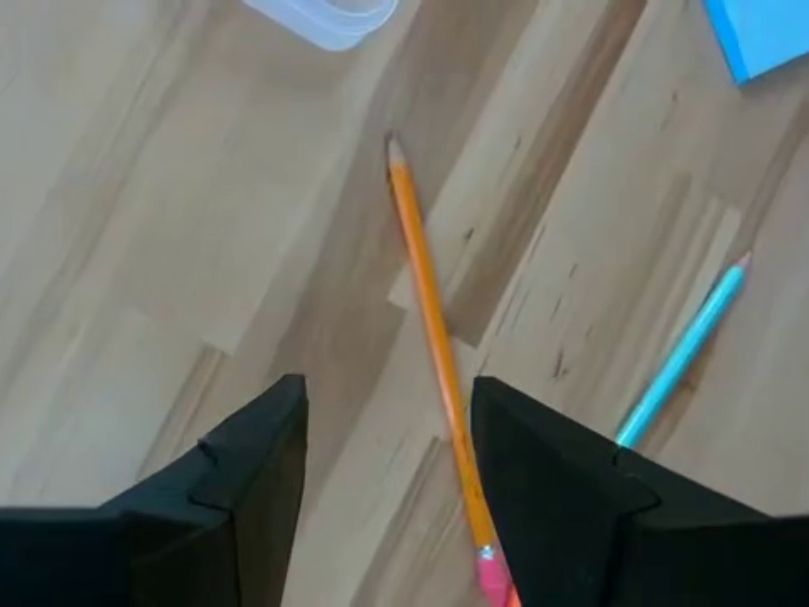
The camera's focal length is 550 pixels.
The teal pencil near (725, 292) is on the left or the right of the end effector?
right

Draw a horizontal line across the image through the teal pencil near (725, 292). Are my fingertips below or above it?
below

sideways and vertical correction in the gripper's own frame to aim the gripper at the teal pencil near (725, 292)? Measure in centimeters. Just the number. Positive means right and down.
15.9, 2.1

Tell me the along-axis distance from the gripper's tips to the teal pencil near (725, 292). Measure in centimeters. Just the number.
13.6

